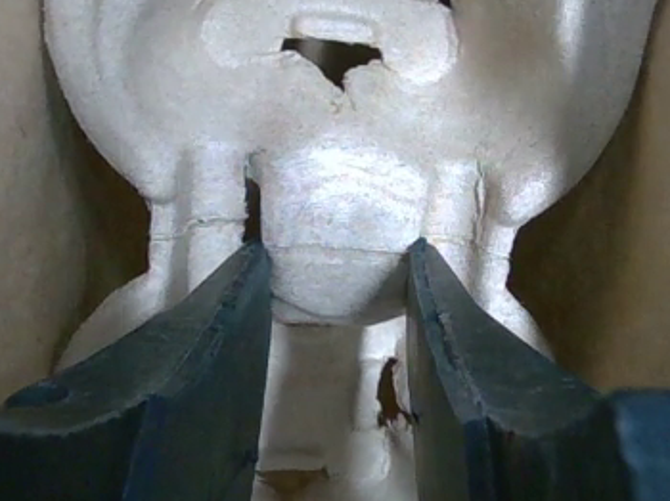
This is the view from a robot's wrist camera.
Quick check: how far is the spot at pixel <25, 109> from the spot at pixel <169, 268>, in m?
0.037 m
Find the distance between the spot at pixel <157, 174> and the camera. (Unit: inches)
5.4 in
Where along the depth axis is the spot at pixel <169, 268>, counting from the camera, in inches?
5.5 in
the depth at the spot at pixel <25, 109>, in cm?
13.0 cm
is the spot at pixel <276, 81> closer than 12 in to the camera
yes
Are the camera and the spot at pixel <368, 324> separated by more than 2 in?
yes
